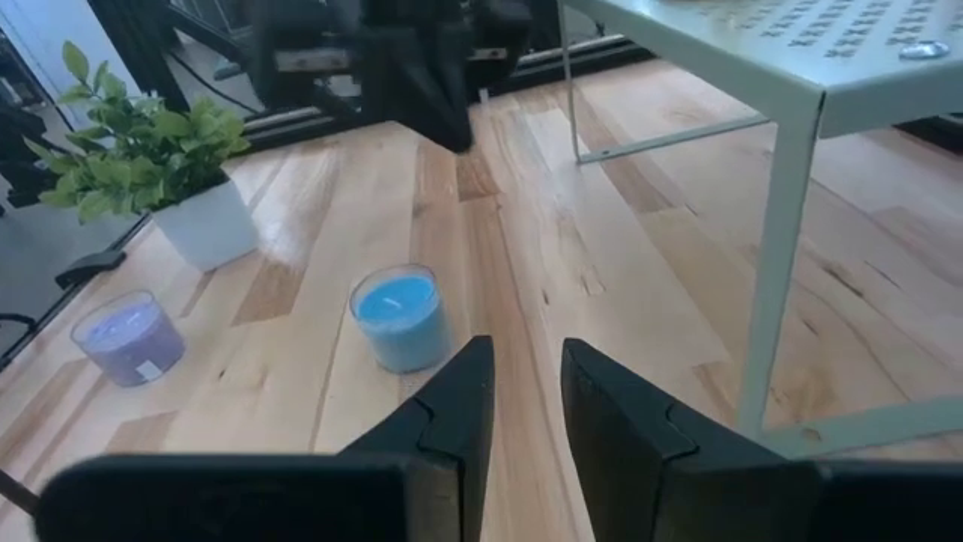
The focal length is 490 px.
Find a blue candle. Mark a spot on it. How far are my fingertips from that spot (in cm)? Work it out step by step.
Where the fingertips would meet: pixel (528, 358), depth ≈ 10.9 cm
Blue candle: pixel (402, 318), depth ≈ 26.7 cm
Forward = object depth - fingertip depth = 26.7 - 10.9 = 15.8 cm
Right of the fingertips ≈ -5.3 cm
Down from the fingertips ≈ 0.5 cm
Straight-line distance = √(forward² + right² + down²) = √(15.8² + (-5.3)² + 0.5²) = 16.7 cm
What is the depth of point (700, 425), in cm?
6.6
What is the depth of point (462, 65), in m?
0.301
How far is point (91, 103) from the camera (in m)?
0.357
